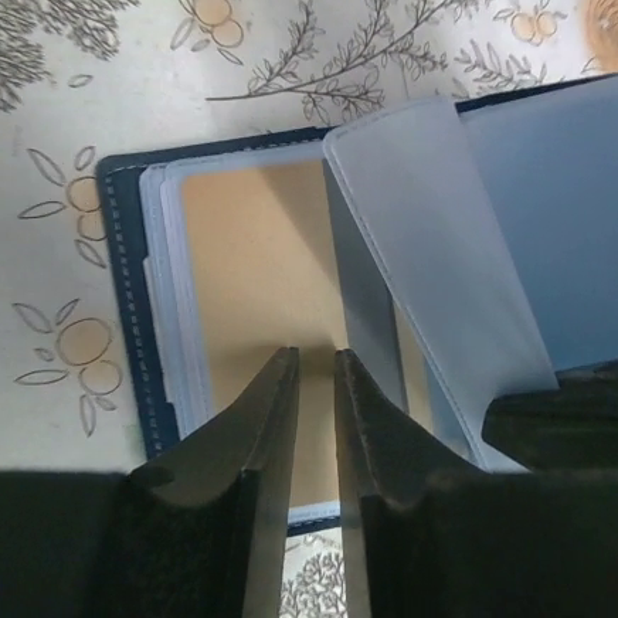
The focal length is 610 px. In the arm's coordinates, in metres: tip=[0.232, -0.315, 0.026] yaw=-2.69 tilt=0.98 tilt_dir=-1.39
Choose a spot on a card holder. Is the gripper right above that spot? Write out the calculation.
Card holder: pixel (601, 207)
Spot straight below the gripper: (288, 355)
Gap right in the picture ≈ 0.055 m
Gap up in the picture ≈ 0.036 m
Picture right, in the arm's axes = (cos(yaw), sin(yaw)) = (cos(-2.69), sin(-2.69)) = (-0.900, -0.436)
Picture up, in the arm's axes = (-sin(yaw), cos(yaw)) = (0.436, -0.900)
Move = gap right * picture right + gap up * picture up = 0.055 * (-0.900, -0.436) + 0.036 * (0.436, -0.900) = (-0.034, -0.056) m
Target = tip + move = (0.232, -0.315) + (-0.034, -0.056) = (0.198, -0.371) m
Distance to move = sqrt((-0.034)^2 + (-0.056)^2) = 0.066 m
Lined up (within 0.02 m)? 0.066 >= 0.02, so no
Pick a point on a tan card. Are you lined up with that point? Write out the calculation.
Tan card: pixel (254, 264)
Spot straight below the gripper: (288, 355)
Gap right in the picture ≈ -0.014 m
Gap up in the picture ≈ 0.024 m
Picture right, in the arm's axes = (cos(yaw), sin(yaw)) = (cos(-2.69), sin(-2.69)) = (-0.900, -0.436)
Picture up, in the arm's axes = (-sin(yaw), cos(yaw)) = (0.436, -0.900)
Move = gap right * picture right + gap up * picture up = -0.014 * (-0.900, -0.436) + 0.024 * (0.436, -0.900) = (0.023, -0.015) m
Target = tip + move = (0.232, -0.315) + (0.023, -0.015) = (0.255, -0.330) m
Distance to move = sqrt(0.023^2 + (-0.015)^2) = 0.027 m
Lined up (within 0.02 m)? 0.027 >= 0.02, so no
